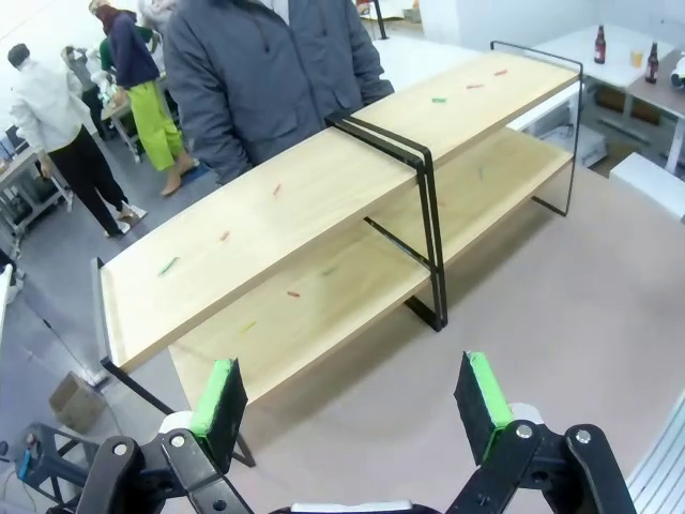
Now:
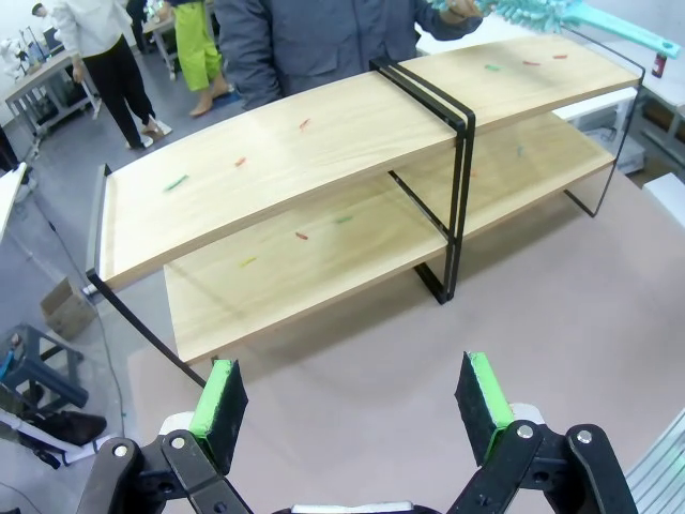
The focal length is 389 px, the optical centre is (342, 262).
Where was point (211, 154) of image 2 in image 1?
[195, 233]
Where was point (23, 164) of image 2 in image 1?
[8, 266]
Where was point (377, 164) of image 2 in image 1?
[350, 215]
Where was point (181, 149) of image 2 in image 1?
[166, 232]
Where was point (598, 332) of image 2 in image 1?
[593, 322]
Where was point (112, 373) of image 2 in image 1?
hidden
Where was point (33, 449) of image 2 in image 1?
out of view
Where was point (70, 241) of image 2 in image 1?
[66, 336]
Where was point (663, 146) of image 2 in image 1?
[621, 128]
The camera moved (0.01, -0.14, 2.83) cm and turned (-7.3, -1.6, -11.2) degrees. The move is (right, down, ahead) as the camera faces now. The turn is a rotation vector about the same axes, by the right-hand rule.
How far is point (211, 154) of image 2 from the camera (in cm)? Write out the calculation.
In image 1: (195, 233)
Lens distortion: too large to triangulate
Depth ≈ 42.4 cm
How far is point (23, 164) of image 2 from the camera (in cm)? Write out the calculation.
In image 1: (8, 266)
Lens distortion: too large to triangulate
Depth ≈ 129.3 cm
